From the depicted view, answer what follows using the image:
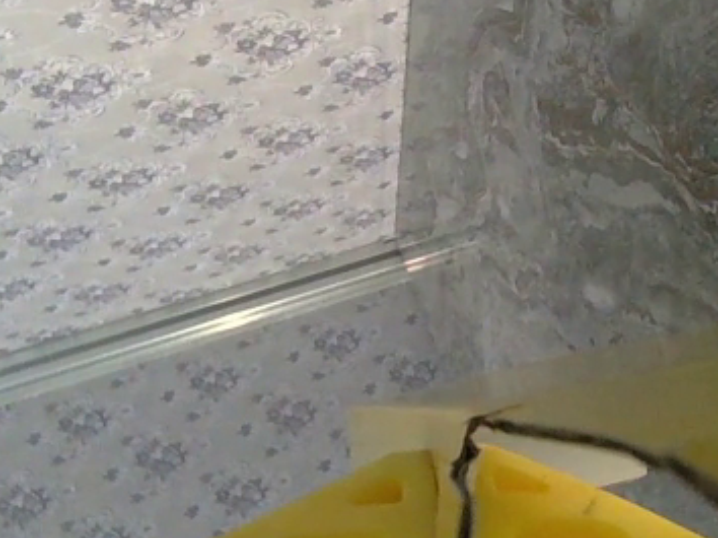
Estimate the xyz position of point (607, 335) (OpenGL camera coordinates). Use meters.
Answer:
(0.118, -0.032, -0.371)

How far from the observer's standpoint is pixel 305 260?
2.786 feet

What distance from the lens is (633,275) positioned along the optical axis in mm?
323

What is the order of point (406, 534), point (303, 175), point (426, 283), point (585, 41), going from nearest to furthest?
point (406, 534) → point (585, 41) → point (303, 175) → point (426, 283)

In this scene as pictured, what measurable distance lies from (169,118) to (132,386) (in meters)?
0.361

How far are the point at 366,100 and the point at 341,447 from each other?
36.2 centimetres

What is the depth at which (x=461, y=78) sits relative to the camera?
46.9cm

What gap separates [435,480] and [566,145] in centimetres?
28.8

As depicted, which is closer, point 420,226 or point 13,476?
point 420,226

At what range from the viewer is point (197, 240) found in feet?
2.429

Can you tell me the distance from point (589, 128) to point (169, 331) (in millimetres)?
612

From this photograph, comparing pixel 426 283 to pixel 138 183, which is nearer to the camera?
pixel 138 183

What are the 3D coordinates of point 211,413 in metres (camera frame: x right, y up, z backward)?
(-0.145, -0.142, -0.828)

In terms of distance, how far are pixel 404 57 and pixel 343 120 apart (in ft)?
0.258

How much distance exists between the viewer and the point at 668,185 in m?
0.273

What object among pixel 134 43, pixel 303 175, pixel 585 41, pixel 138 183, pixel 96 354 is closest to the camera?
pixel 585 41

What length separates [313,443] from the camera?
0.813 m

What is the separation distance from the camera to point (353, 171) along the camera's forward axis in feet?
2.346

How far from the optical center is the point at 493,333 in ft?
1.891

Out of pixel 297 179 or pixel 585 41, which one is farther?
pixel 297 179

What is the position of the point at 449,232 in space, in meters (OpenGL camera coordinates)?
(0.071, 0.029, -0.618)

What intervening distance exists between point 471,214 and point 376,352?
0.338 metres

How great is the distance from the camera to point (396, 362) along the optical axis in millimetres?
845
